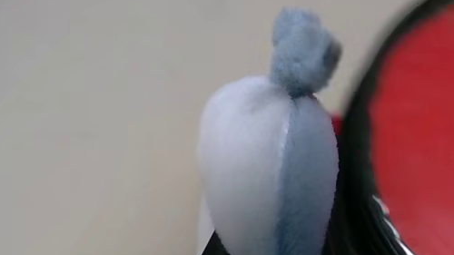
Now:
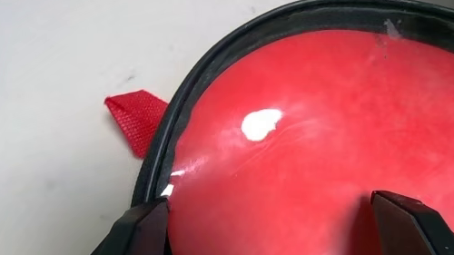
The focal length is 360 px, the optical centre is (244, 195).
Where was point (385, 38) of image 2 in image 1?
out of view
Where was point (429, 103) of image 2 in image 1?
out of view
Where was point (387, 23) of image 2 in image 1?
out of view
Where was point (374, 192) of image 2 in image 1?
out of view
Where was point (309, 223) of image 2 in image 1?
out of view
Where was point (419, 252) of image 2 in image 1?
out of view
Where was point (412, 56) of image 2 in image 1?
out of view
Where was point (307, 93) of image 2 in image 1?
out of view
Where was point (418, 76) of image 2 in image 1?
out of view
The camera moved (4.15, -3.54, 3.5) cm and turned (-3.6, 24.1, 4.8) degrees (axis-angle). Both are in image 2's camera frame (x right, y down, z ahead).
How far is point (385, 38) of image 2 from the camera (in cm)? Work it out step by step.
In image 1: out of view, so can't triangulate
Depth ≈ 15.3 cm
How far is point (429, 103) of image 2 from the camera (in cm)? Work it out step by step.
In image 1: out of view, so can't triangulate
Depth ≈ 14.4 cm
